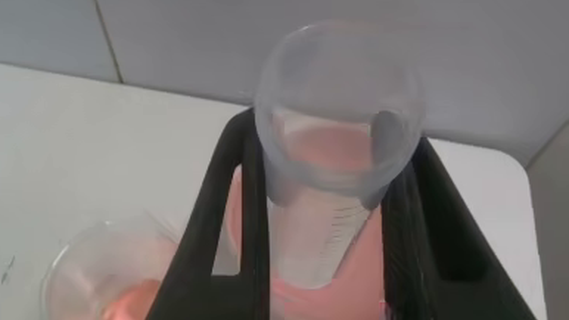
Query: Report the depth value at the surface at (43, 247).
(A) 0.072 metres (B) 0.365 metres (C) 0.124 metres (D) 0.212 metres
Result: (B)
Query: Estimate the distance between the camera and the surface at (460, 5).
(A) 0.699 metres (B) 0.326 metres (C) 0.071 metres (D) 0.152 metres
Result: (B)
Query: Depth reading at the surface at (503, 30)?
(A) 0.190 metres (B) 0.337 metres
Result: (B)
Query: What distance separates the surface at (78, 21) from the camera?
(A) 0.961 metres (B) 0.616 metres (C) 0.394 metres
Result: (C)
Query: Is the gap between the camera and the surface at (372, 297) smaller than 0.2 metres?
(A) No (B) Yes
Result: (A)
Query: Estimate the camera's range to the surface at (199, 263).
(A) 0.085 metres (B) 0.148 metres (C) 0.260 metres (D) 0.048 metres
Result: (A)
